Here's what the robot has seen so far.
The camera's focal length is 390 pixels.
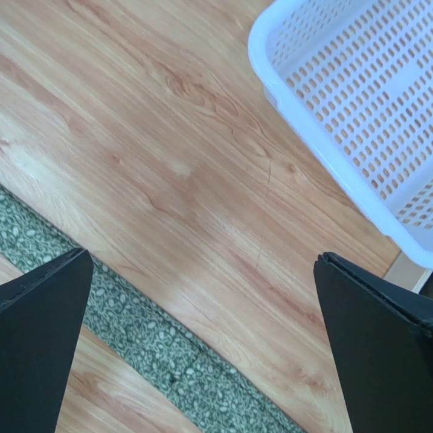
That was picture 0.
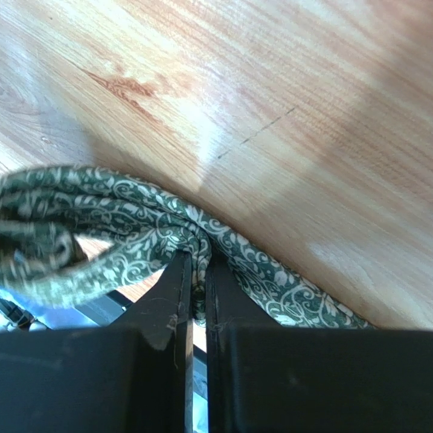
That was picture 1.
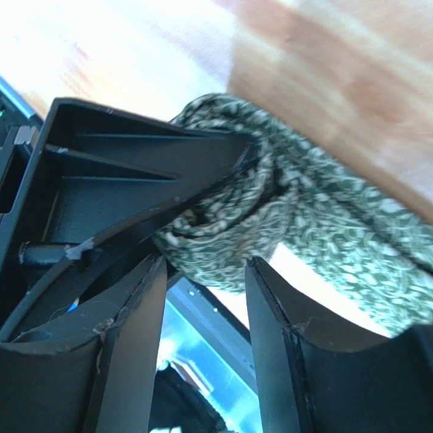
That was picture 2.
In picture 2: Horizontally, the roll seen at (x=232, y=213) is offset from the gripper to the right.
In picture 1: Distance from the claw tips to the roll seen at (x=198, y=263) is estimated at 20 mm.
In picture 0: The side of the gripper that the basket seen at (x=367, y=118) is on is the right.
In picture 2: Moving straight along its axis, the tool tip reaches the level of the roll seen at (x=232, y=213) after 15 mm.
